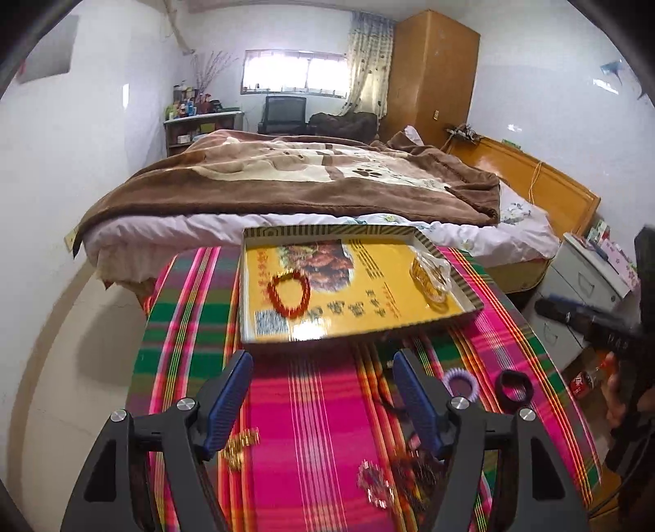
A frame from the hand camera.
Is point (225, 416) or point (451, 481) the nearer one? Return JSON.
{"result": "point (451, 481)"}

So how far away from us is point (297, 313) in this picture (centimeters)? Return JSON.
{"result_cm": 30.3}

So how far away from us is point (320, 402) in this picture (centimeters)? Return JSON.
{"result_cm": 22.7}

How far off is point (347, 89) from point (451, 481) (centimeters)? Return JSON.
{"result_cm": 300.3}

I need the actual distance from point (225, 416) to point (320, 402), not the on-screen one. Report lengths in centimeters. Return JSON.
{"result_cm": 16.6}

